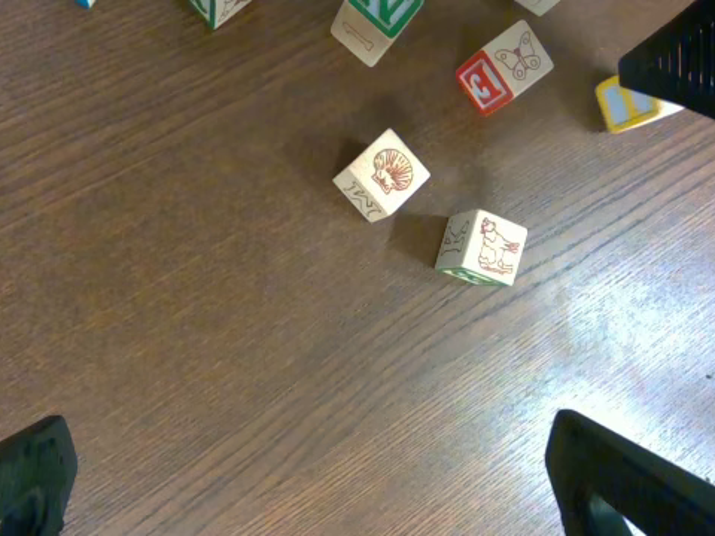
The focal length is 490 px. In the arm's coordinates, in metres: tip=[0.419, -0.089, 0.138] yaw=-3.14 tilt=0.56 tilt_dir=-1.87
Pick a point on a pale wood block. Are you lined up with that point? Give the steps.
Pale wood block: pixel (483, 240)
Spot straight below the gripper: (257, 357)
Offset right in the image ≈ 0.106 m
Offset up in the image ≈ 0.059 m
Image right, in the arm's axes = (cos(yaw), sin(yaw)) = (cos(-3.14), sin(-3.14)) = (-1.000, -0.002)
Image up, in the arm's axes = (-sin(yaw), cos(yaw)) = (0.002, -1.000)
Move = offset right · image right + offset up · image up = 0.106 · (-1.000, -0.002) + 0.059 · (0.002, -1.000) = (-0.106, -0.059) m
Target = tip + move = (0.419, -0.089) + (-0.106, -0.059) = (0.313, -0.148) m
Length of the move = √((-0.106)² + (-0.059)²) = 0.121 m
Lined up (within 0.02 m)? 0.121 ≥ 0.02, so no
